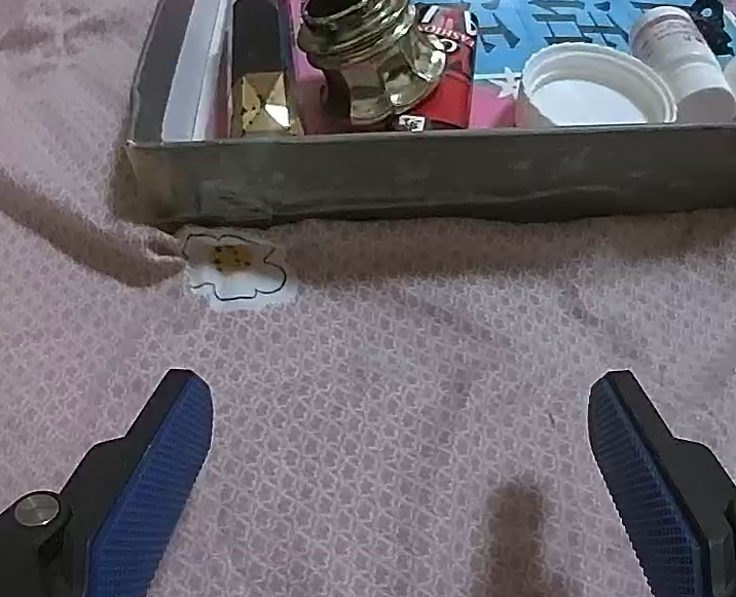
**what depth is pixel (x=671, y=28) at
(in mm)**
~185 millimeters

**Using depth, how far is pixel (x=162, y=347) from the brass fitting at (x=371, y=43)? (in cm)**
~10.1 centimeters

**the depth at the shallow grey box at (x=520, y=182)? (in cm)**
~16.6 centimeters

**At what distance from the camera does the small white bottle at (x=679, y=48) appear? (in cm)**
~18.0 centimeters

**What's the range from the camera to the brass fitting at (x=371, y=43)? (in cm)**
~16.9 centimeters

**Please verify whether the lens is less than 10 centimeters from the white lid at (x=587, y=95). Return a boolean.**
False

